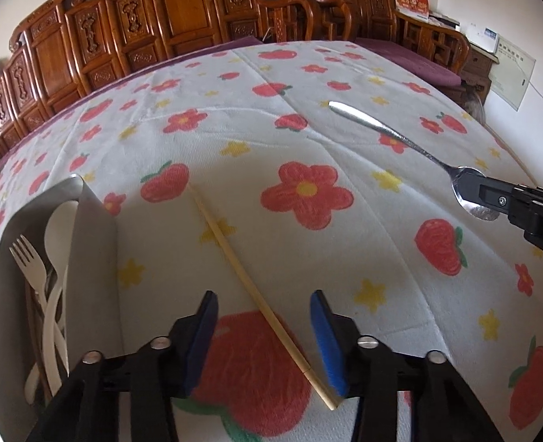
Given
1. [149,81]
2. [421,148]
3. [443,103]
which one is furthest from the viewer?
[149,81]

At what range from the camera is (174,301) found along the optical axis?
141 mm

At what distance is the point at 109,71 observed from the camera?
2.617 feet

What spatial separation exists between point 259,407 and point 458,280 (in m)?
0.160

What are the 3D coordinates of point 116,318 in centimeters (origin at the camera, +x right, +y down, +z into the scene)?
(-10.3, 6.3, 12.8)

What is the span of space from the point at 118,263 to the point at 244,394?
13.1cm

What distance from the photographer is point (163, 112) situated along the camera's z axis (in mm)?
290

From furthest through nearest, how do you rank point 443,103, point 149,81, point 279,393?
point 149,81, point 443,103, point 279,393

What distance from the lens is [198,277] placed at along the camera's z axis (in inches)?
5.93

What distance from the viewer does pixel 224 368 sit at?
117 millimetres

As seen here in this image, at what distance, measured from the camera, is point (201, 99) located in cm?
30.0

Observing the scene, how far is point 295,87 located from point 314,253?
0.844ft

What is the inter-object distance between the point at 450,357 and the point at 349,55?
0.551 metres

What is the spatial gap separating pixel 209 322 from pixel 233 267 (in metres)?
0.061

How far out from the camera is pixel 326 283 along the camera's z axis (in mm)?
145

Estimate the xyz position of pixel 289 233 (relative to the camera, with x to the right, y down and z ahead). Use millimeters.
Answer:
(13, 9, 167)

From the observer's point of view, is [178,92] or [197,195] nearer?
[197,195]

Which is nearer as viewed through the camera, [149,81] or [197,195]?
[197,195]

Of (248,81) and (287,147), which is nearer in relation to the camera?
(287,147)

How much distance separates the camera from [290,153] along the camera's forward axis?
216mm

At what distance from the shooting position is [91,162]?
0.242m

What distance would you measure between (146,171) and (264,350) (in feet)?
0.648

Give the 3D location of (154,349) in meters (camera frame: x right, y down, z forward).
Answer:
(-0.039, 0.043, 0.066)
